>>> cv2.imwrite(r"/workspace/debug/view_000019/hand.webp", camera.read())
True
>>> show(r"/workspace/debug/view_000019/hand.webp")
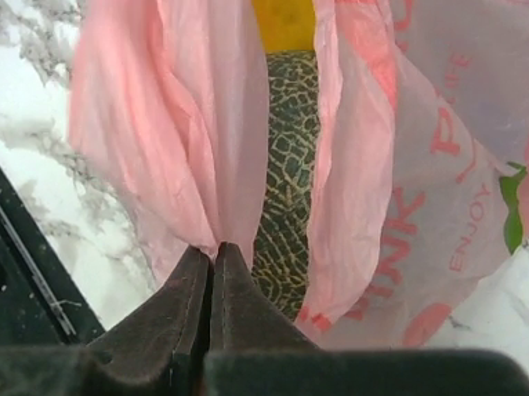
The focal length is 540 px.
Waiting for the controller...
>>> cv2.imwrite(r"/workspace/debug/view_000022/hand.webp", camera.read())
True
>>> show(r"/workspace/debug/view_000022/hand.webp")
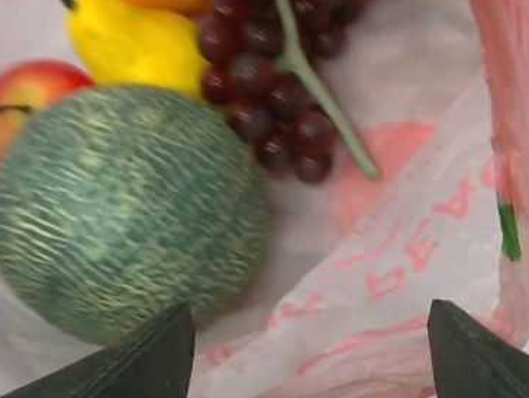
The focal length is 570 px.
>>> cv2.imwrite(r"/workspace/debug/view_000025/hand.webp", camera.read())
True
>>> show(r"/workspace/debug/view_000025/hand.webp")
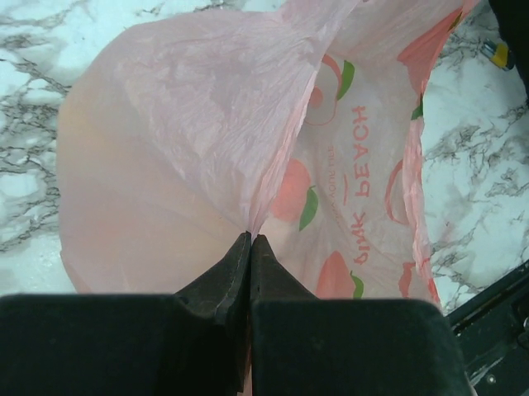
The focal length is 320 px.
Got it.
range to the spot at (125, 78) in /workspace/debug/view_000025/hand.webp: 310 mm
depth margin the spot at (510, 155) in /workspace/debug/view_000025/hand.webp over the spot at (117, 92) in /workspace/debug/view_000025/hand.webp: 165 mm
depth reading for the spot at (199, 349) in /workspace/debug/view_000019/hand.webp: 83 mm
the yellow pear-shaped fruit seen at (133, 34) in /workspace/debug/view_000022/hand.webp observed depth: 296 mm
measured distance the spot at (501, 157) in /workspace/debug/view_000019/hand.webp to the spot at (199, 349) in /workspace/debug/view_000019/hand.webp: 188 mm
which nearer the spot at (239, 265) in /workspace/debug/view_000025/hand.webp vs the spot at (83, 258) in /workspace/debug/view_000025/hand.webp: the spot at (239, 265) in /workspace/debug/view_000025/hand.webp
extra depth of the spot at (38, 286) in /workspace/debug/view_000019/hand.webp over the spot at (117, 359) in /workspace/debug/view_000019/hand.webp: 306 mm
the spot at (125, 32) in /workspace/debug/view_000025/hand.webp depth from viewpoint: 328 mm
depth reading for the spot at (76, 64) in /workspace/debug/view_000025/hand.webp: 333 mm
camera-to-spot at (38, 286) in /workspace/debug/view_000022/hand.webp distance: 228 mm
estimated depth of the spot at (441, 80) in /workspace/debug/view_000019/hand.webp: 208 mm
